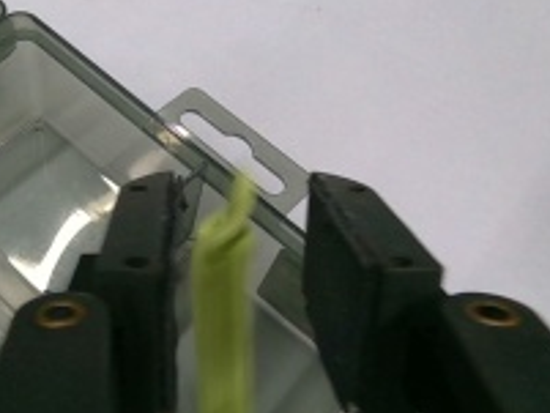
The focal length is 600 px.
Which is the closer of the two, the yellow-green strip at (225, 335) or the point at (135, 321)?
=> the point at (135, 321)
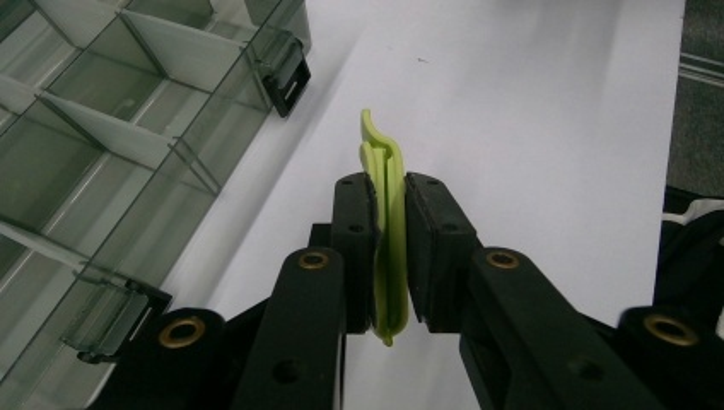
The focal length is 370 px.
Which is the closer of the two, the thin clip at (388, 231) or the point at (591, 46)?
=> the thin clip at (388, 231)
